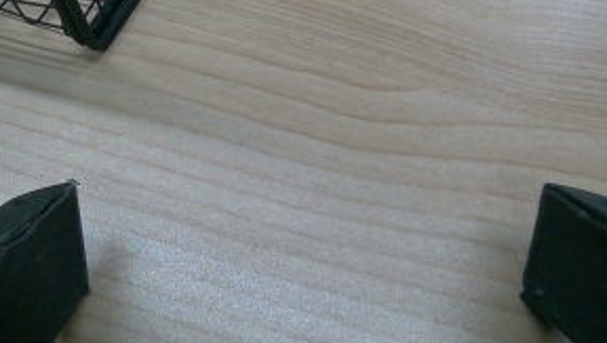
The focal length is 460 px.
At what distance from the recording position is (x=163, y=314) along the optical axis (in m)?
0.091

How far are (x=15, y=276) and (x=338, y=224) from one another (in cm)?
6.4

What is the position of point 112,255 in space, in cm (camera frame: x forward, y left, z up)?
(9.6, 4.1, -1.8)

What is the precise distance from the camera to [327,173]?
108mm

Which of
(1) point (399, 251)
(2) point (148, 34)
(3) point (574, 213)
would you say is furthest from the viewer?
(2) point (148, 34)

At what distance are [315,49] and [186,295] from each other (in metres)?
0.072

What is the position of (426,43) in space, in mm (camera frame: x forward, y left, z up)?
(128, -33, 35)

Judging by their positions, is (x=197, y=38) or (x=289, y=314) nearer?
(x=289, y=314)

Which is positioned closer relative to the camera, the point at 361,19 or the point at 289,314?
the point at 289,314

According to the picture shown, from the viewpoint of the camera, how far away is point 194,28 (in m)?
0.125

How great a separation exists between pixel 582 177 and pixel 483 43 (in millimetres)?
43

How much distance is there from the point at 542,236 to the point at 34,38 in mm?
130

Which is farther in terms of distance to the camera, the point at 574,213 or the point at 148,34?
the point at 148,34

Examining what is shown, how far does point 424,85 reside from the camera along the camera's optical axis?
121mm

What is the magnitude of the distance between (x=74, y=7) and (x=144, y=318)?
0.073m

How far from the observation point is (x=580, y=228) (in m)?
0.075

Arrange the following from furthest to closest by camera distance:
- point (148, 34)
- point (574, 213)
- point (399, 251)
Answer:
1. point (148, 34)
2. point (399, 251)
3. point (574, 213)

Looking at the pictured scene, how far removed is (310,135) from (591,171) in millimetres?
66

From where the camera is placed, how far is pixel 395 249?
3.97 inches

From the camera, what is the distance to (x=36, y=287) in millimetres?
64

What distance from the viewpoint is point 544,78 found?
0.409 feet

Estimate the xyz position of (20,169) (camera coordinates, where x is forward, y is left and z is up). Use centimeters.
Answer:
(10.3, 6.7, 0.1)

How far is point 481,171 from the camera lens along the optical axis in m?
0.111
